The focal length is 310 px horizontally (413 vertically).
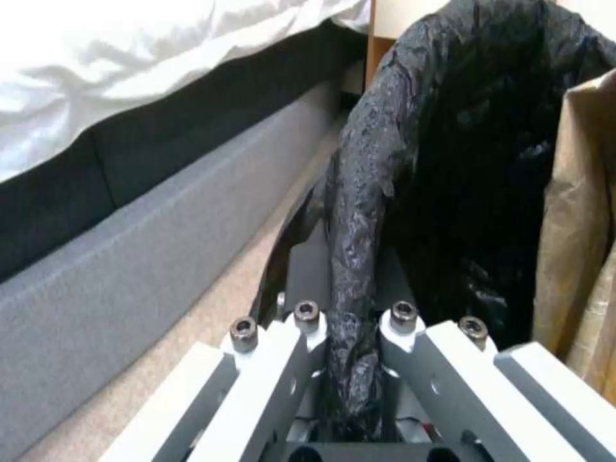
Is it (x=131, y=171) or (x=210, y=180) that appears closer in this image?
(x=131, y=171)

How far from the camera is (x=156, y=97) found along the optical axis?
42.9 centimetres

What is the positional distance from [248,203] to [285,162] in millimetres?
165

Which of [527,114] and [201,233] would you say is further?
[201,233]

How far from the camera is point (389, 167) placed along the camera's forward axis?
0.344 feet

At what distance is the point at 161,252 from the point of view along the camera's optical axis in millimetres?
512

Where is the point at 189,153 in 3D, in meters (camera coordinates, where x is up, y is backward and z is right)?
(0.105, -0.543, -0.208)

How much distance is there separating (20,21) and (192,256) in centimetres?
33.9

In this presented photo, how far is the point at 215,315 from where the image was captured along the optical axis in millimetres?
584

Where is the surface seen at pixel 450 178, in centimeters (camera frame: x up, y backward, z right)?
(2.4, -18.0, 8.0)

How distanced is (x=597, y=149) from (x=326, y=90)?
37.16 inches

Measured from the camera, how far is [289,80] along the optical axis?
732mm

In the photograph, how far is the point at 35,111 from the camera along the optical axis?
0.315m

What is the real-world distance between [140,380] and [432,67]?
0.539m

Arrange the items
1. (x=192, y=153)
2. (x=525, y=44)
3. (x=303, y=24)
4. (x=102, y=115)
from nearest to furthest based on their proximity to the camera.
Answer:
(x=525, y=44)
(x=102, y=115)
(x=192, y=153)
(x=303, y=24)

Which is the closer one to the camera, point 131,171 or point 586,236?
point 586,236

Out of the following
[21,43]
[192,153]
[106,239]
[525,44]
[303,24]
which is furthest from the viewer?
[303,24]

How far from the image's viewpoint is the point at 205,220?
1.910 feet

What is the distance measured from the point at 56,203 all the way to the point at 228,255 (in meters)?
0.313

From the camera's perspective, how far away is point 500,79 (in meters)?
0.153

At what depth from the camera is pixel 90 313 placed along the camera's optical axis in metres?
0.440

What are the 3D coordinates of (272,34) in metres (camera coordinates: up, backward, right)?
(0.271, -0.567, -0.068)

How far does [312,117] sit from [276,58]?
0.289 metres
